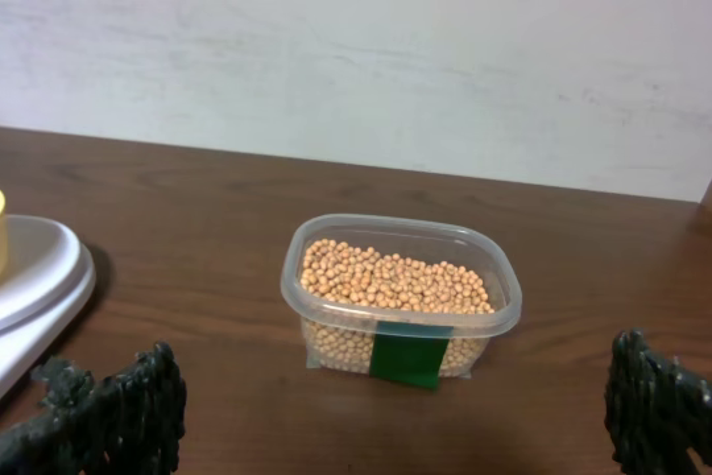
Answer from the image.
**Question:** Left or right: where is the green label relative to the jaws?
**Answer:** Right

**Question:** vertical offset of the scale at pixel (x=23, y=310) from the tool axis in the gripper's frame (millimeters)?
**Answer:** 83 mm down

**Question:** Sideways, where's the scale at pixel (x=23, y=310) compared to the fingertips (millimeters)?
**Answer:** 230 mm to the left

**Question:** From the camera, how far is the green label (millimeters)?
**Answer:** Approximately 276 mm

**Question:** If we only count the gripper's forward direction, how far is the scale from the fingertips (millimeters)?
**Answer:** Approximately 150 mm

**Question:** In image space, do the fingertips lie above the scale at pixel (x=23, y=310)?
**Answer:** No

